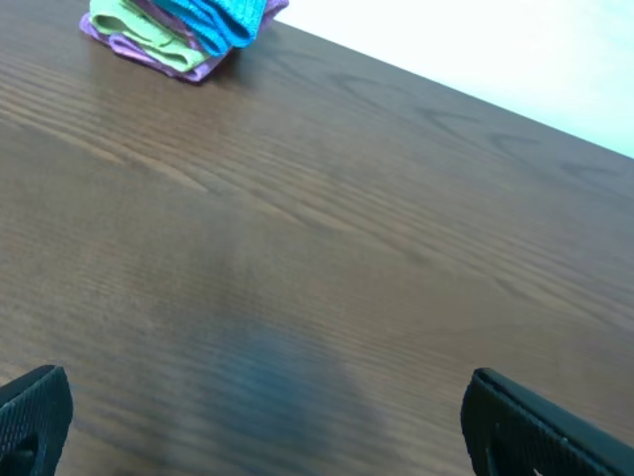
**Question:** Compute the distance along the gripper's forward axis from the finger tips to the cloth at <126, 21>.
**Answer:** 33.1 centimetres.

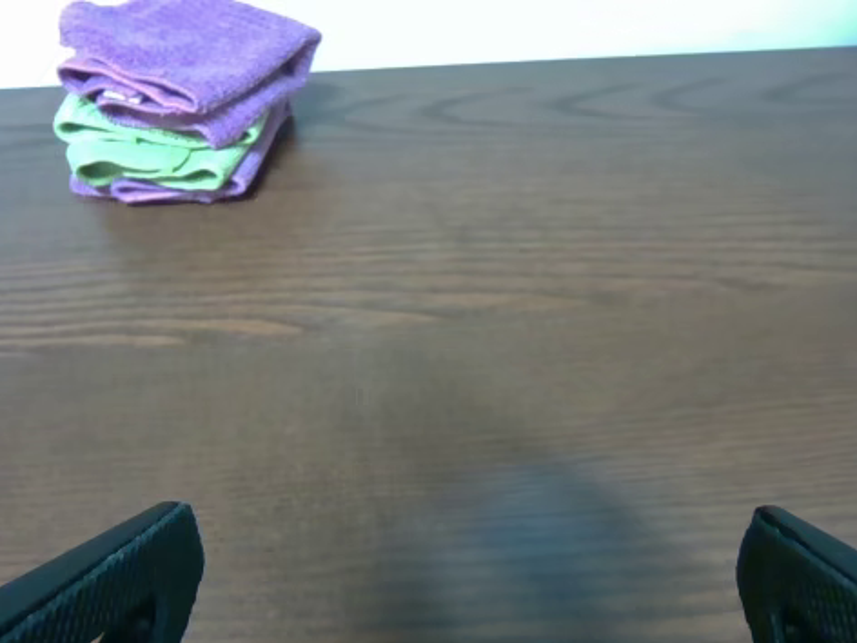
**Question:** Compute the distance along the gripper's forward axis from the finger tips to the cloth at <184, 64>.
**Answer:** 33.9 centimetres.

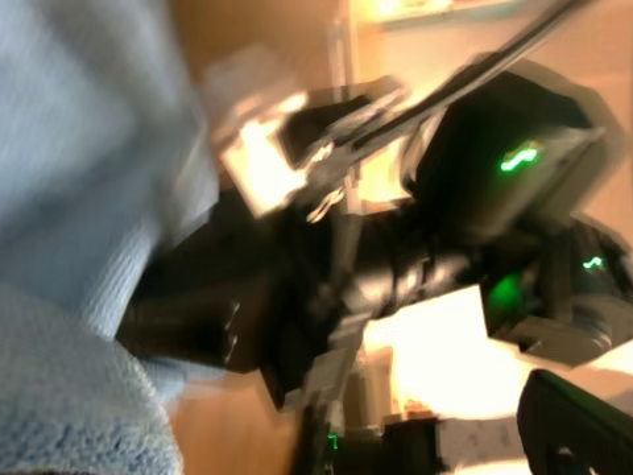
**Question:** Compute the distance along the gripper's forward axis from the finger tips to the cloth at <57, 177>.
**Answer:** 8.8 centimetres.

